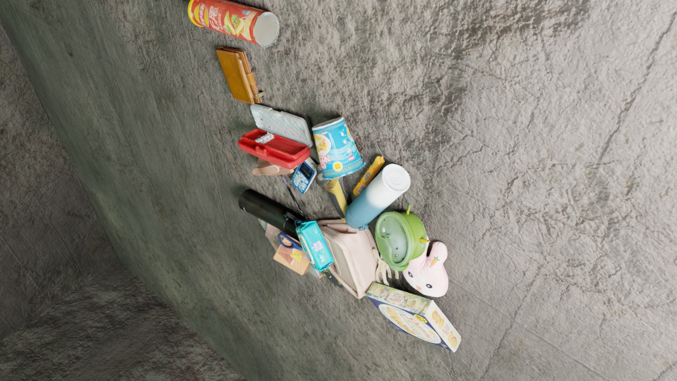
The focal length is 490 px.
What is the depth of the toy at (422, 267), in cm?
106.8
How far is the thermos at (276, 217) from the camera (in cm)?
138.5
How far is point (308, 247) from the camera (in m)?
1.29
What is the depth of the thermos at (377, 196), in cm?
104.8
